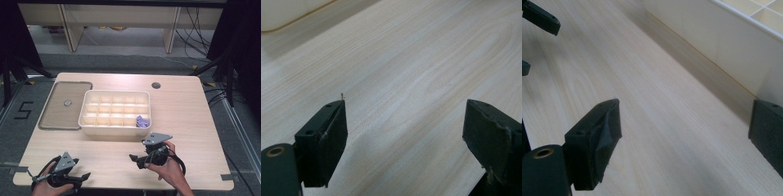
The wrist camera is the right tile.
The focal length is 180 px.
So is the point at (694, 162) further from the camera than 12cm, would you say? Yes
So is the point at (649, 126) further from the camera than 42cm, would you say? No
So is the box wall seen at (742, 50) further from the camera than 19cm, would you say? No
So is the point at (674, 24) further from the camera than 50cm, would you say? No
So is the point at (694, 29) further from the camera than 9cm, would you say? Yes
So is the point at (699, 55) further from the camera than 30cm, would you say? No
